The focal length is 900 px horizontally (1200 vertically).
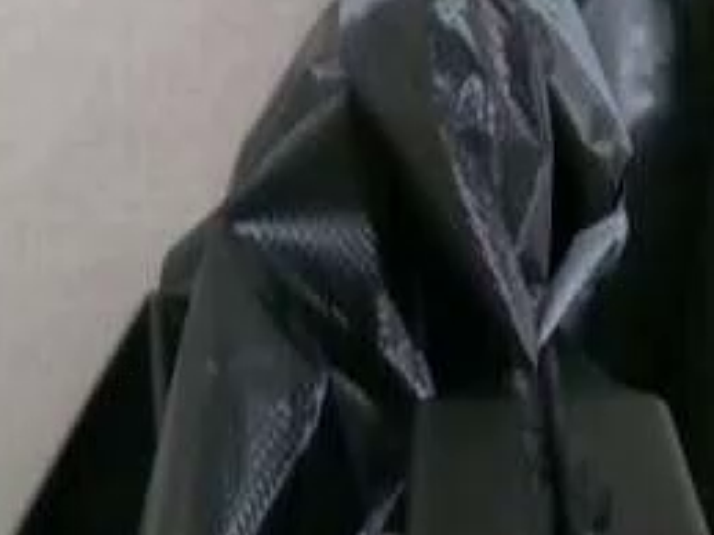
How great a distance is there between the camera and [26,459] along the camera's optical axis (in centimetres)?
28.6

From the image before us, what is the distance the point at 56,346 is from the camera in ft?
0.92

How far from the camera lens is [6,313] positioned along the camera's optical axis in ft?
0.90

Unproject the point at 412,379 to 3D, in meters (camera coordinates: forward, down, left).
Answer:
(0.123, 0.012, -0.008)

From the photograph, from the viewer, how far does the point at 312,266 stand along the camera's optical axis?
129 mm

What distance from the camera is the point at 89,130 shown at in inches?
10.53

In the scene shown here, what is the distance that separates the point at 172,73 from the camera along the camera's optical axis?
27.0 cm

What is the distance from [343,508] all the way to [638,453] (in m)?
0.04

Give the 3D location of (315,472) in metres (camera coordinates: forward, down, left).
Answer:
(0.118, 0.021, 0.005)

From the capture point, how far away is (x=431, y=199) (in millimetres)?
122

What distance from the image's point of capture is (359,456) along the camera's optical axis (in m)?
0.12

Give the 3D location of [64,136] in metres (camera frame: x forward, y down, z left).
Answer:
(0.266, -0.027, 0.081)

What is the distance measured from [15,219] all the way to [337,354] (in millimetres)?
171

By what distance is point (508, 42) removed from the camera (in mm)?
123
